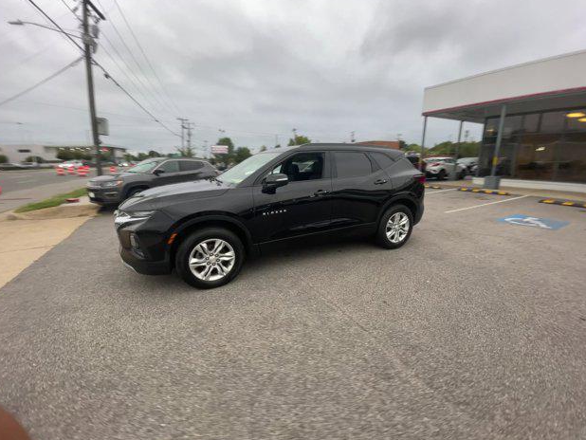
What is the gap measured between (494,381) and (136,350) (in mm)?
2739

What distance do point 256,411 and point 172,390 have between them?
63 centimetres

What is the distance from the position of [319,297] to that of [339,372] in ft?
3.72

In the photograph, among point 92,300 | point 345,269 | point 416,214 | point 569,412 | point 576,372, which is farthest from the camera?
point 416,214

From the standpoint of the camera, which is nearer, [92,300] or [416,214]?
[92,300]

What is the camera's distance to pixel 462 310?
9.70 feet

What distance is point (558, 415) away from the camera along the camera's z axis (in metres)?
1.76

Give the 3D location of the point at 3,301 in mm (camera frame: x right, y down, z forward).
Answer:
(-3301, 926, 3306)

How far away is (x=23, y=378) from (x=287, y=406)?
194 cm

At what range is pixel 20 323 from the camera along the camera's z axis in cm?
282

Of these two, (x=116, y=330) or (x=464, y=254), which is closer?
(x=116, y=330)

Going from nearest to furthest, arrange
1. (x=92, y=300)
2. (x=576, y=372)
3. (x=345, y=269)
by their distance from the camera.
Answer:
(x=576, y=372)
(x=92, y=300)
(x=345, y=269)

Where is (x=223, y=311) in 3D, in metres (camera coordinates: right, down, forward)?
(-0.71, 0.94, 2.97)

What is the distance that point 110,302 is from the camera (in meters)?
3.20

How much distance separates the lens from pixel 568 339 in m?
2.49

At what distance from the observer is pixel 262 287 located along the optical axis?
346 centimetres

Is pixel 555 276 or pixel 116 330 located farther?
pixel 555 276

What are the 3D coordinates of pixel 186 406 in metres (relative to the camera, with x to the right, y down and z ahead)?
(-0.69, 1.20, 1.87)

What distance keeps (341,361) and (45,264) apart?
476 centimetres

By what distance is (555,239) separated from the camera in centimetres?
558

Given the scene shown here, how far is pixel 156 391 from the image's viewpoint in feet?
6.56

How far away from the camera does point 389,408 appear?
184 cm

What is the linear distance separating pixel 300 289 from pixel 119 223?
2.25 metres
